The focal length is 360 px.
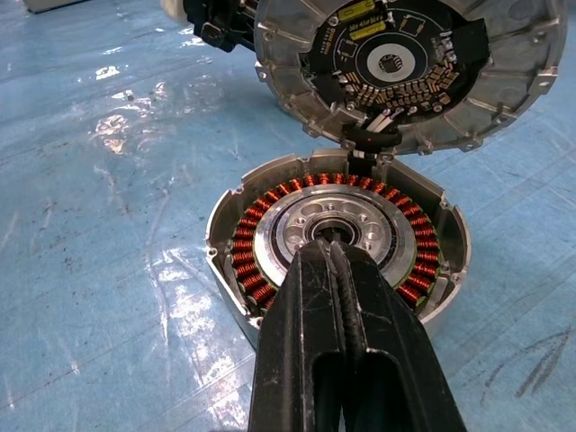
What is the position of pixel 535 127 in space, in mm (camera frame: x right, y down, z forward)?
(157, -57, 219)

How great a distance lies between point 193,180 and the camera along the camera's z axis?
21.2cm

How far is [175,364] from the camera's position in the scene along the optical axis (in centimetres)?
13.5

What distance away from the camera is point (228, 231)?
0.147 m

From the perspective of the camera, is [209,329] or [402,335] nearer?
[402,335]

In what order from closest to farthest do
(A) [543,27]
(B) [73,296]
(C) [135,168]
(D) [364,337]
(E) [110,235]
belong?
(D) [364,337] → (A) [543,27] → (B) [73,296] → (E) [110,235] → (C) [135,168]

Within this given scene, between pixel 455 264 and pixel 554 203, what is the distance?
3.69 inches

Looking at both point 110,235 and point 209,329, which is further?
point 110,235

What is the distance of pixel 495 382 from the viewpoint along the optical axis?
0.120 meters

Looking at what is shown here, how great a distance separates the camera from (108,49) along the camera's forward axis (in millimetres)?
392

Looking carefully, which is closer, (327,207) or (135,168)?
(327,207)

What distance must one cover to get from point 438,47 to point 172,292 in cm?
13.9

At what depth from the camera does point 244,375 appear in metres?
0.130

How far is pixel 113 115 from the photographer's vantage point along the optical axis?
0.914 ft

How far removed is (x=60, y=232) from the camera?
0.190m

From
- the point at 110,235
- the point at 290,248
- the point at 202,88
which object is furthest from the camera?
the point at 202,88

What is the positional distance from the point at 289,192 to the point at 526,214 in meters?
0.116

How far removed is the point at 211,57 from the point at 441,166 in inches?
10.13

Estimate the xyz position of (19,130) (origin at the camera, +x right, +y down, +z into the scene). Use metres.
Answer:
(-0.207, -0.069, 0.275)

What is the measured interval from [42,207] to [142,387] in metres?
0.136

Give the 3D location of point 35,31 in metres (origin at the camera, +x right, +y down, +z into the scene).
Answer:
(-0.329, -0.247, 0.465)

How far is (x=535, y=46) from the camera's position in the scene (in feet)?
0.316

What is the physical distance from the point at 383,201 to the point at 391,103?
0.125ft
